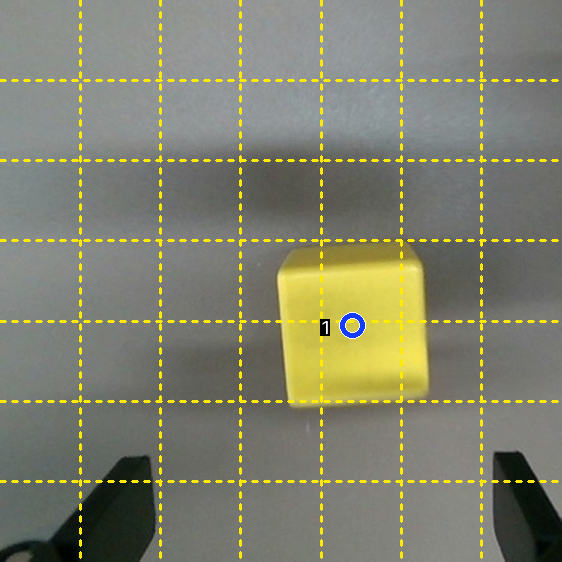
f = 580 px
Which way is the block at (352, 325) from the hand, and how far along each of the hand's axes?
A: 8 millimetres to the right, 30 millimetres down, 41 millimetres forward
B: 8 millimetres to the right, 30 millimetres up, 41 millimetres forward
B
